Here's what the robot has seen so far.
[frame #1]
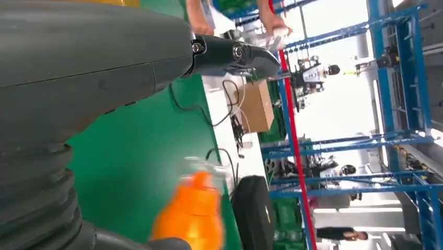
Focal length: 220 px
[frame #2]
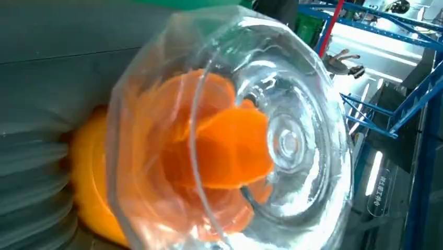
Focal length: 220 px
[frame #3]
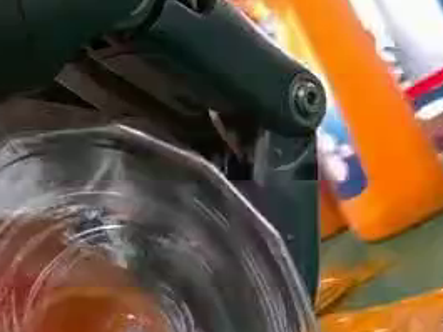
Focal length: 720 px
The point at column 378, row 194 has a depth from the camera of 419 millimeters.
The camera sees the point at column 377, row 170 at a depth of 420 millimeters.
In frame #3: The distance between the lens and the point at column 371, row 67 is 431 millimeters.
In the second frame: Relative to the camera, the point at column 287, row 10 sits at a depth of 706 millimeters.
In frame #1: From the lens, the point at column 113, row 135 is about 351 millimeters away.
